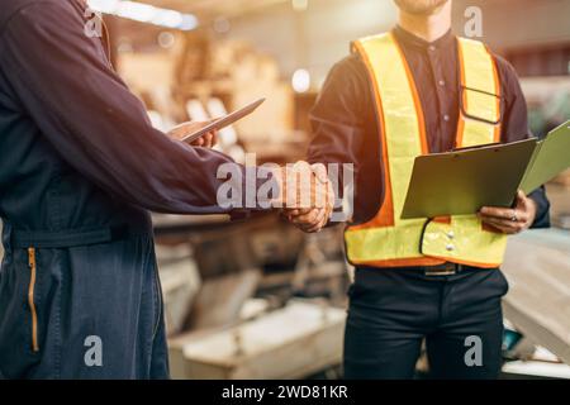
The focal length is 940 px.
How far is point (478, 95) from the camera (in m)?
2.252
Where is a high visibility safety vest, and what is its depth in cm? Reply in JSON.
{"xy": [411, 144], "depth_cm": 224.4}
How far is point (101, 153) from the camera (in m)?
1.887
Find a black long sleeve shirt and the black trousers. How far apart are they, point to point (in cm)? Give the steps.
Black long sleeve shirt: at (438, 105), depth ≈ 226.6 cm
Black trousers: at (423, 318), depth ≈ 228.5 cm
Offset in the image plane ≈ 51.5 cm
Depth offset = 228.5 - 226.6 = 1.9 cm
Total distance = √(offset in the image plane² + depth offset²) = √(51.5² + 1.9²) = 51.5 cm
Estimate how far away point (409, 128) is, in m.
2.245
